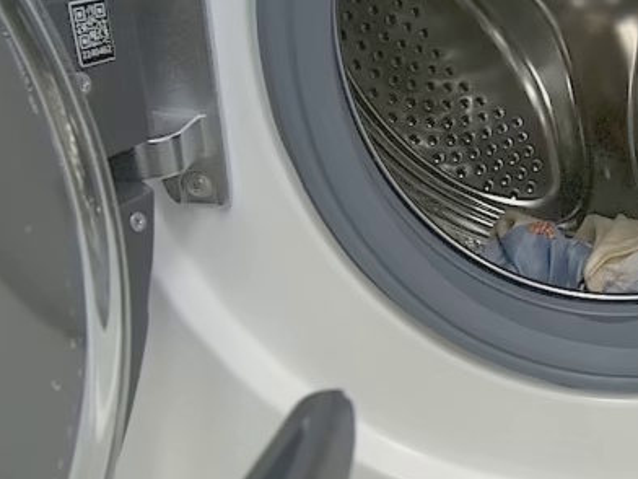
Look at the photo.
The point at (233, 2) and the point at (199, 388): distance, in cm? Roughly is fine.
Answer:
Approx. 17 centimetres.
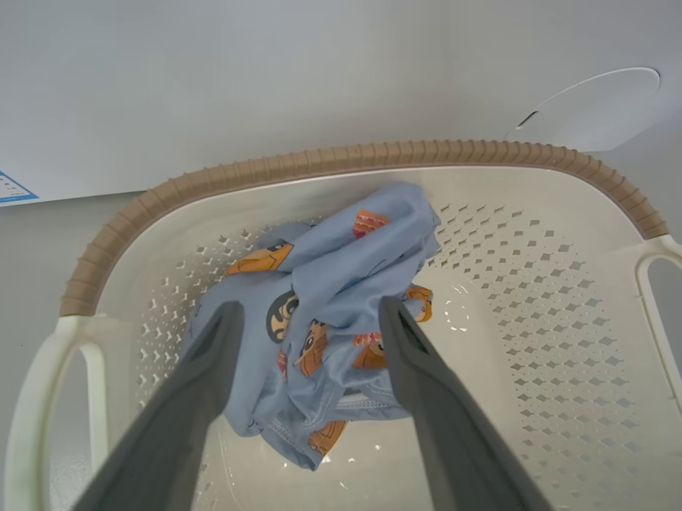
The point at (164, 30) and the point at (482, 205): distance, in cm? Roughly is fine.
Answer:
Approx. 19 centimetres.
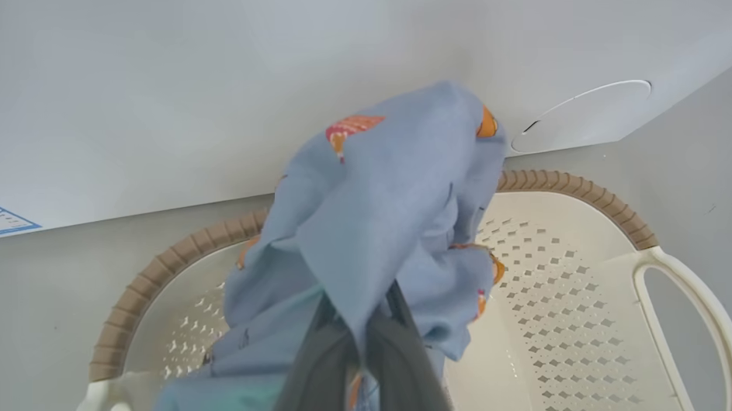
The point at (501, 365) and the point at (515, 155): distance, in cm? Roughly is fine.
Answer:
Approx. 18 centimetres.
